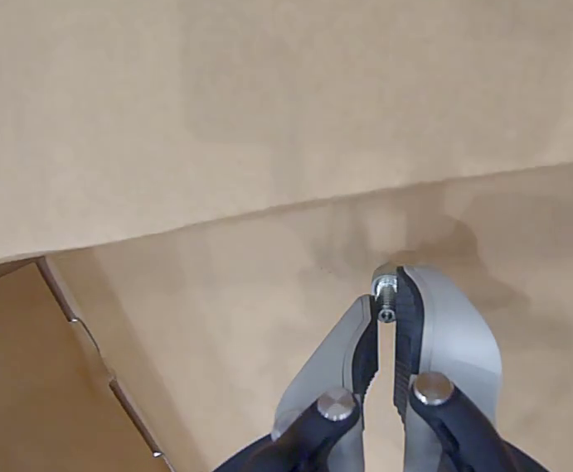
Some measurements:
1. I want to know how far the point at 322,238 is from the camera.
0.147 m, roughly.
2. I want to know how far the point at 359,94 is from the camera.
0.069 m, roughly.
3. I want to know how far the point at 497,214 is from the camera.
0.119 m, roughly.
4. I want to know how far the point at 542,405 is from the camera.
0.132 m, roughly.
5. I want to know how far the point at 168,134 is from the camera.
0.087 m, roughly.
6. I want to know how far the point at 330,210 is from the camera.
0.142 m, roughly.
